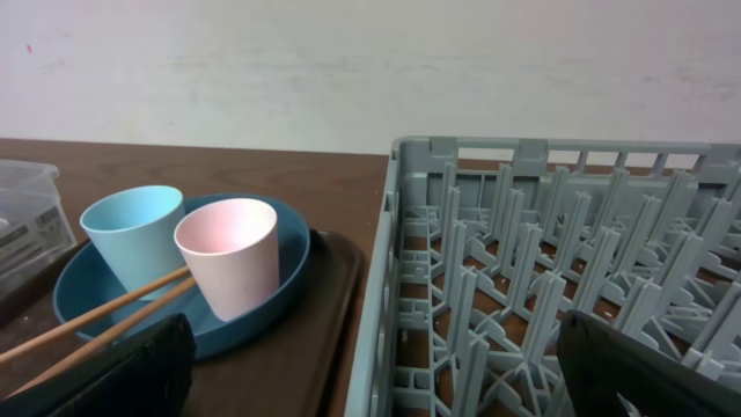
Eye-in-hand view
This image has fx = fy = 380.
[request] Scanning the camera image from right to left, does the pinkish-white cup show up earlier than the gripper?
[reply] no
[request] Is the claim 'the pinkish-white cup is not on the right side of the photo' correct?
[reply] yes
